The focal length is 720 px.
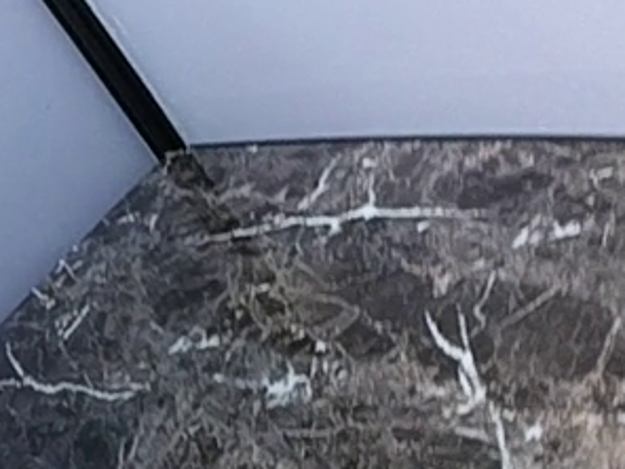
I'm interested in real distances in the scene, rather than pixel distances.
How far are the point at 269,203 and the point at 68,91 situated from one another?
32.8cm

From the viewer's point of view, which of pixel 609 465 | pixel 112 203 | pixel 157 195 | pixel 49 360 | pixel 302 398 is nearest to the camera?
pixel 609 465

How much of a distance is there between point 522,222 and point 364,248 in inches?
4.46

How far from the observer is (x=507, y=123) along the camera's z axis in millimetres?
545

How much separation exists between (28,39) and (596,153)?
60.2 centimetres

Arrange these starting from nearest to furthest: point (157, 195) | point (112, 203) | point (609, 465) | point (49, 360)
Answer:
1. point (609, 465)
2. point (49, 360)
3. point (157, 195)
4. point (112, 203)

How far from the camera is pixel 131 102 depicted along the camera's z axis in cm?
82.2

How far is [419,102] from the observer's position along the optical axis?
58.8 centimetres

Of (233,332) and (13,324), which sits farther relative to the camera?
(13,324)

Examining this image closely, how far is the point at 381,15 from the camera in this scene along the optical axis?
1.797ft

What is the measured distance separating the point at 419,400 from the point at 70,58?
60.7 centimetres

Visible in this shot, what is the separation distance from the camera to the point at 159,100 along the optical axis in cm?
82.4

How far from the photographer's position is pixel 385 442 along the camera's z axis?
0.357 m

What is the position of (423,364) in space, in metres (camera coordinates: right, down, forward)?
(0.061, 0.069, 0.389)

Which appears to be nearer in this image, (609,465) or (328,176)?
(609,465)

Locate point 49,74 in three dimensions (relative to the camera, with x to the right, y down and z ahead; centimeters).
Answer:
(-29.2, -18.5, 76.9)

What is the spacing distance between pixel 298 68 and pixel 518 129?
0.212 m

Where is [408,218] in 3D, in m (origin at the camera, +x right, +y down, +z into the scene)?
(0.067, -0.011, 0.502)

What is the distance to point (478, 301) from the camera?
40.8 cm

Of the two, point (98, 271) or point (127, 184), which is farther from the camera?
point (127, 184)

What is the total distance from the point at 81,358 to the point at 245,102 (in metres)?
0.313

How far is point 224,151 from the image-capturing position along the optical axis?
29.48 inches

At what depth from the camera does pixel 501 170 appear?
0.496 m
